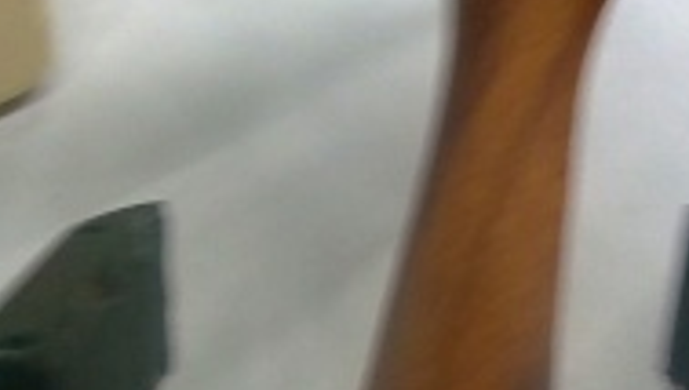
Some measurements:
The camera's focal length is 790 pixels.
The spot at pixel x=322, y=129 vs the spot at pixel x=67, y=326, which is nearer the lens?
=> The spot at pixel x=67, y=326 is closer to the camera.
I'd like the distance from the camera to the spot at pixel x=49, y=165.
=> Depth: 22.7 cm.
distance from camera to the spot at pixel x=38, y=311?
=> 7.3 cm, roughly.
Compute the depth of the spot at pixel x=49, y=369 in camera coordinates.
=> About 6.7 cm from the camera.
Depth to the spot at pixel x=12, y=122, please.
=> Looks like 23.7 cm.
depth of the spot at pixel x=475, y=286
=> Close to 8.7 cm.
